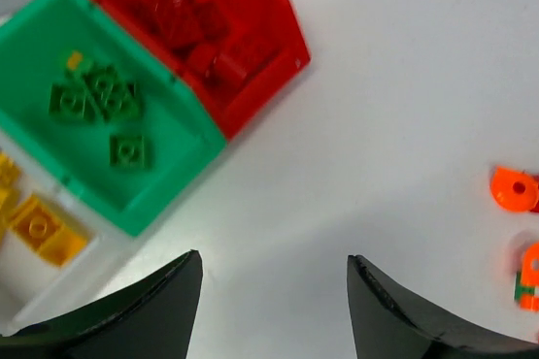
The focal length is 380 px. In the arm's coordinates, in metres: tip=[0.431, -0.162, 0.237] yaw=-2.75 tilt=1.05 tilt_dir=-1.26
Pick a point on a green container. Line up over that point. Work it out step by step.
Green container: at (20, 57)
Where the gripper would land: (254, 269)
Error right in the picture: about -0.198 m
Error up in the picture: about 0.170 m
Picture right, in the arm's axes = (cos(yaw), sin(yaw)) = (cos(-2.75), sin(-2.75)) = (-0.924, -0.382)
Picture up, in the arm's axes = (-sin(yaw), cos(yaw)) = (0.382, -0.924)
Move = error right * picture right + error up * picture up = -0.198 * (-0.924, -0.382) + 0.170 * (0.382, -0.924) = (0.248, -0.081) m
Target = tip + move = (0.431, -0.162) + (0.248, -0.081) = (0.679, -0.243) m
Distance to move = sqrt(0.248^2 + (-0.081)^2) = 0.261 m
Lined up before the move (within 0.02 m)? 0.261 >= 0.02, so no
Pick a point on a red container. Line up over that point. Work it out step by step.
Red container: at (227, 35)
Where the gripper would land: (254, 269)
Error right in the picture: about -0.033 m
Error up in the picture: about 0.229 m
Picture right, in the arm's axes = (cos(yaw), sin(yaw)) = (cos(-2.75), sin(-2.75)) = (-0.924, -0.382)
Picture up, in the arm's axes = (-sin(yaw), cos(yaw)) = (0.382, -0.924)
Move = error right * picture right + error up * picture up = -0.033 * (-0.924, -0.382) + 0.229 * (0.382, -0.924) = (0.118, -0.199) m
Target = tip + move = (0.431, -0.162) + (0.118, -0.199) = (0.549, -0.361) m
Distance to move = sqrt(0.118^2 + (-0.199)^2) = 0.231 m
Lined up before the move (within 0.02 m)? 0.231 >= 0.02, so no
